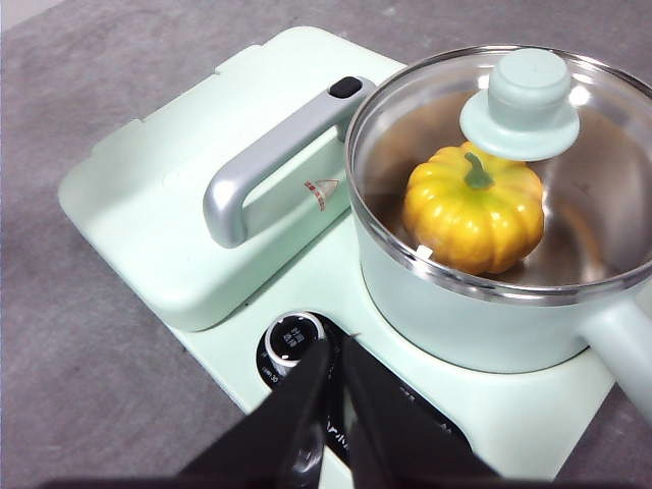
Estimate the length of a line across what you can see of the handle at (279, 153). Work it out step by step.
Real span ~ 13.1 cm
Endpoints: (209, 229), (351, 76)
Span in the image = sqrt((351 - 209)**2 + (229 - 76)**2) = 209 px
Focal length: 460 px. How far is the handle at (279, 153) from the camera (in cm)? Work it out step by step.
Distance = focal length * real span / span in the image = 460 * 13.1 / 209 = 28.8 cm
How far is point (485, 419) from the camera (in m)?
0.235
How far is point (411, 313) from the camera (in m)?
0.235
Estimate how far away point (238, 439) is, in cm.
7.6
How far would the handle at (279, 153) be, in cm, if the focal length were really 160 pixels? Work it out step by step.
Distance = focal length * real span / span in the image = 160 * 13.1 / 209 = 10.0 cm
